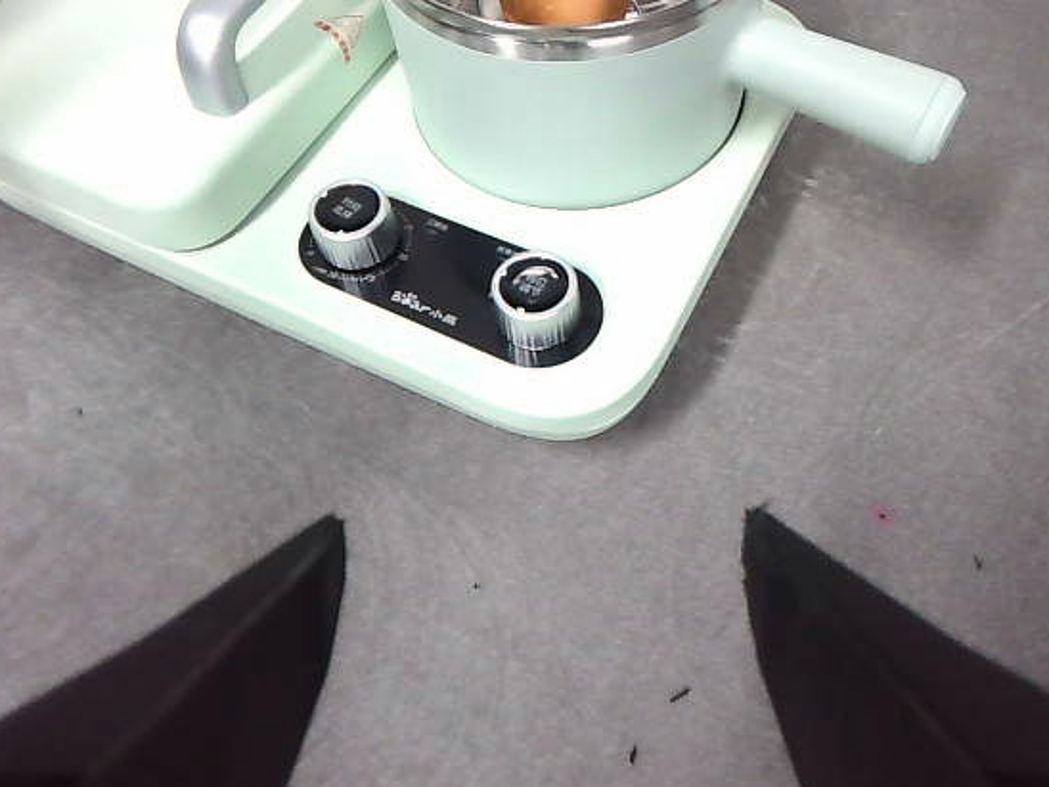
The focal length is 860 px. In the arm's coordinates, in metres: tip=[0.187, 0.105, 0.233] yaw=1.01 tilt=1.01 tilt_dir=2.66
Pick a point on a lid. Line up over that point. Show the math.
Lid: at (60, 102)
Going straight down, the gripper lands: below the image
Gap right in the image ≈ -0.222 m
Gap up in the image ≈ 0.250 m
Image right, in the arm's axes = (cos(yaw), sin(yaw)) = (cos(1.01), sin(1.01)) = (0.532, 0.847)
Image up, in the arm's axes = (-sin(yaw), cos(yaw)) = (-0.847, 0.532)
Move = gap right × image right + gap up × image up = -0.222 × (0.532, 0.847) + 0.250 × (-0.847, 0.532) = (-0.330, -0.055) m
Goal = tip + move = (0.187, 0.105) + (-0.330, -0.055) = (-0.143, 0.050) m
Distance to move = √((-0.330)² + (-0.055)²) = 0.335 m
Lined up before moving (within 0.02 m)? 0.335 ≥ 0.02, so no
